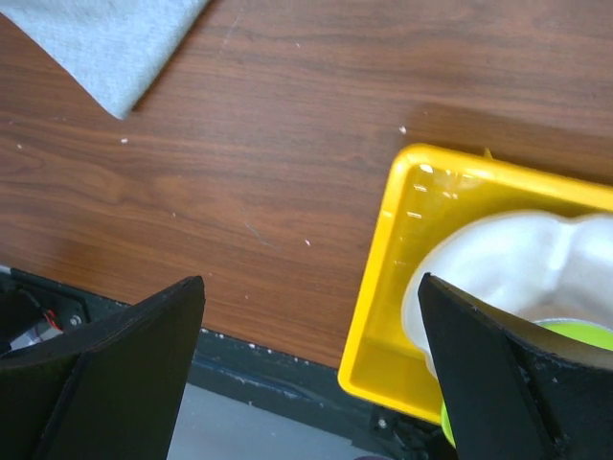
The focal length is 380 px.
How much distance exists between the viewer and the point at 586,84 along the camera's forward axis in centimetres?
25.2

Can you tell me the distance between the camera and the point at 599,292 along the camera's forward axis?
0.949 feet

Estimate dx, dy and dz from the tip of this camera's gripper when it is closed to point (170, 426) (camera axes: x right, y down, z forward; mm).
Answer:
(-43, 41, -34)

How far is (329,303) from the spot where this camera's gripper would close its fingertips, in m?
0.259

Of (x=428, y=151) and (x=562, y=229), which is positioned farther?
(x=562, y=229)

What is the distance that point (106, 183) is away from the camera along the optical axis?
1.361 ft

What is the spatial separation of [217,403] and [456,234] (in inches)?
16.71

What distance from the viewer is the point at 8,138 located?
1.400ft

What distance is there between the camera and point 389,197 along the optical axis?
0.263 m

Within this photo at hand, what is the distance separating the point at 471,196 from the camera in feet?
1.007

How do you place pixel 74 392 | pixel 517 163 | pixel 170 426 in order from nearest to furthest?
1. pixel 74 392
2. pixel 170 426
3. pixel 517 163

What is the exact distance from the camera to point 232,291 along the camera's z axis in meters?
0.436

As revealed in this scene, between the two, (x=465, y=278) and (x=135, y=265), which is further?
(x=135, y=265)

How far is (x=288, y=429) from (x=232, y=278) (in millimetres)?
243

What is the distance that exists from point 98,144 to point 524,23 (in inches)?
15.66

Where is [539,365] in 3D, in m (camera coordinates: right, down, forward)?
(0.042, 0.024, 0.070)

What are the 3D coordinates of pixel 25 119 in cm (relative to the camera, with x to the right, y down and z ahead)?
(-31.5, -12.7, 40.6)

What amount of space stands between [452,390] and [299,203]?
26.1 centimetres

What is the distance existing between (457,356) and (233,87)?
29.0 centimetres

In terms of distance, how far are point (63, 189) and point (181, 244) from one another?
159mm

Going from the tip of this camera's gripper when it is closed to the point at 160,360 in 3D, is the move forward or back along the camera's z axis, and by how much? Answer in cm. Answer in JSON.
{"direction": "back", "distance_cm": 4.3}

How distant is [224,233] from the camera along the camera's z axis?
399 mm

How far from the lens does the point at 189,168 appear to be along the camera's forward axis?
1.229 feet

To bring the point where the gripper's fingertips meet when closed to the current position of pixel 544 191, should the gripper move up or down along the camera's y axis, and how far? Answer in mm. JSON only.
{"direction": "up", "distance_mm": 46}

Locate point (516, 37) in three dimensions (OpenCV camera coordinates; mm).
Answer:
(137, -134, 252)

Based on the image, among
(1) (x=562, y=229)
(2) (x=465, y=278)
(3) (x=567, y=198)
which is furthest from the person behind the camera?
(2) (x=465, y=278)
